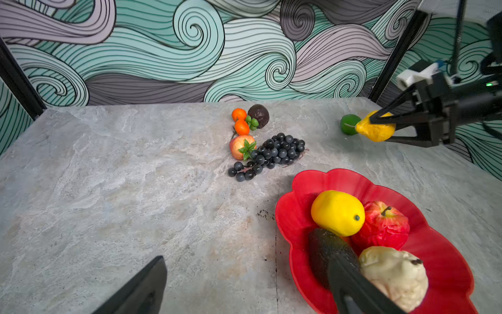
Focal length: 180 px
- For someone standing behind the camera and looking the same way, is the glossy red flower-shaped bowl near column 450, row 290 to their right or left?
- right
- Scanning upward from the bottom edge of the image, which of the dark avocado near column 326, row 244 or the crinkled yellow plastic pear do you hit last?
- the crinkled yellow plastic pear
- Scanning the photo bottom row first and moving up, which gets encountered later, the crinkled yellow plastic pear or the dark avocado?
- the crinkled yellow plastic pear
